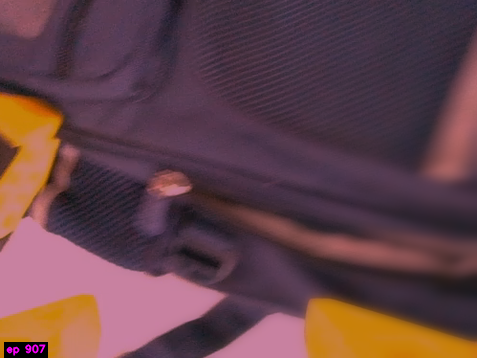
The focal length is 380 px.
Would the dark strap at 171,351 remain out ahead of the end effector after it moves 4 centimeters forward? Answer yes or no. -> yes
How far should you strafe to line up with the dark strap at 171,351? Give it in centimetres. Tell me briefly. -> Probably 1.9 centimeters left.
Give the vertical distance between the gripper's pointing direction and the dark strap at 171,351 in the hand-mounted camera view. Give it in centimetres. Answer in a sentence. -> You need 12.1 centimeters down.
